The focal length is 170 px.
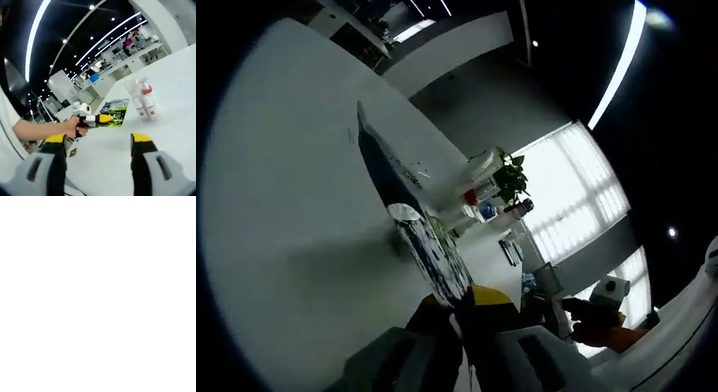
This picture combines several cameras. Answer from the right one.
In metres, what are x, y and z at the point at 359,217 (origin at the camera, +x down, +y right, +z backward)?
(0.014, -0.135, -0.192)

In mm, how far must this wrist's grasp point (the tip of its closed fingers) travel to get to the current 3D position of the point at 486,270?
402

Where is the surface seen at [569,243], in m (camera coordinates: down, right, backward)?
(0.527, 1.510, -2.100)

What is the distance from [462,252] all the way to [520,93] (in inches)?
115.03

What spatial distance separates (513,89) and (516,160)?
2234 mm

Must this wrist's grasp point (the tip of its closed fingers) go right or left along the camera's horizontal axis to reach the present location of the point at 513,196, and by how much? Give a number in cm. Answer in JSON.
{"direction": "right", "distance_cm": 29.5}

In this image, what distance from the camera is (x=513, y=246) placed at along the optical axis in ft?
4.171

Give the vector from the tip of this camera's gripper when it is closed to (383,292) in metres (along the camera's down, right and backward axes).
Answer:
(0.049, -0.090, -0.042)

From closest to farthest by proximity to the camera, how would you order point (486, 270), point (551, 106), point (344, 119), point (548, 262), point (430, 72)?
point (344, 119) → point (486, 270) → point (548, 262) → point (430, 72) → point (551, 106)

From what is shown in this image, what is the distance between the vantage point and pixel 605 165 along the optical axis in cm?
195.6

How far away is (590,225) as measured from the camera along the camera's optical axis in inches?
79.41

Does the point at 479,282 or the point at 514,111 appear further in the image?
the point at 514,111

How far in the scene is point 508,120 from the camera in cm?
238.7

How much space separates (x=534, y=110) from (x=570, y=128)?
26.08 inches

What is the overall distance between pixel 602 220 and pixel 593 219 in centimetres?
17.4

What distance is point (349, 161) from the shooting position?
0.718 ft

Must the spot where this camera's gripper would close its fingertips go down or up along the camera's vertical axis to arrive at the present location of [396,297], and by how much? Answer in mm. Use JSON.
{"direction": "down", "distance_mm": 59}

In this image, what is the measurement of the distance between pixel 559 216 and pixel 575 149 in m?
1.082

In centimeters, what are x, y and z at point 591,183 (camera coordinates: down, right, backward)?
(-35.1, 190.0, -204.2)

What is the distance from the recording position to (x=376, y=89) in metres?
0.455

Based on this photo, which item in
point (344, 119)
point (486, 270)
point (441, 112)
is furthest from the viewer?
point (441, 112)

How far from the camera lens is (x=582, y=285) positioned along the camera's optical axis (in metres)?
1.959

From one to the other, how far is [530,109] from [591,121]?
40.40 inches

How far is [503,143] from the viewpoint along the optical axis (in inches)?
94.73

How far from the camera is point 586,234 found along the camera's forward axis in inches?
79.98

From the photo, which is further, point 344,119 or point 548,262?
point 548,262

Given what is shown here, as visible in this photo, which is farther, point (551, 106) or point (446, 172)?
point (551, 106)
